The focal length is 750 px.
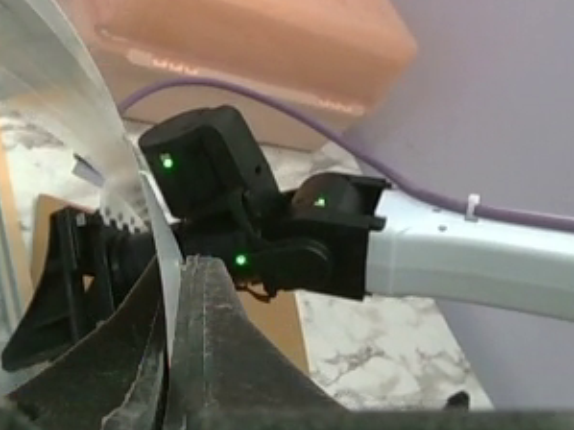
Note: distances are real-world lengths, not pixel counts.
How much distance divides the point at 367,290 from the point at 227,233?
3.82 inches

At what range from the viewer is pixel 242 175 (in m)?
0.487

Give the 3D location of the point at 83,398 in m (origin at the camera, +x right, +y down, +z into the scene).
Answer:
(-0.021, 0.019, 0.078)

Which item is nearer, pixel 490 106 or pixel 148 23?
pixel 148 23

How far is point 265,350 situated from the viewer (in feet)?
0.313

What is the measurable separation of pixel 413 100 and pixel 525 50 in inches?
6.72

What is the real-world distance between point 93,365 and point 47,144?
699 mm

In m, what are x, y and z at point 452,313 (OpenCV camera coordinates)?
(0.216, 0.130, 1.024)

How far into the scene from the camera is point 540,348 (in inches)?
37.48

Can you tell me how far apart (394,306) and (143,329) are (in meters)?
0.875

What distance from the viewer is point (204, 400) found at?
0.079m

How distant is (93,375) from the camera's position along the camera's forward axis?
8.5 centimetres

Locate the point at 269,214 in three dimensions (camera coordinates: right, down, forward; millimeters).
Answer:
(-12, -1, 500)

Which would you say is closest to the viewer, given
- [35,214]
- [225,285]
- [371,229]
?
[225,285]

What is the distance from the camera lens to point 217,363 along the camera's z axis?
0.090 m

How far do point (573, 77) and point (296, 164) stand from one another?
1.165 ft

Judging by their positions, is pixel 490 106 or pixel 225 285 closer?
pixel 225 285

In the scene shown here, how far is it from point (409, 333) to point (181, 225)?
50.4 cm

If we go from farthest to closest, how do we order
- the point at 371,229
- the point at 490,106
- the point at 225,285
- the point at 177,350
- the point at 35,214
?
the point at 490,106 > the point at 35,214 > the point at 371,229 > the point at 225,285 > the point at 177,350

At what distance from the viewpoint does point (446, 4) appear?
103.4 centimetres

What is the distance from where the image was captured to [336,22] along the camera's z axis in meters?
0.843

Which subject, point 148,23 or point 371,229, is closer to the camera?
point 371,229

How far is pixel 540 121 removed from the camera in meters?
0.951
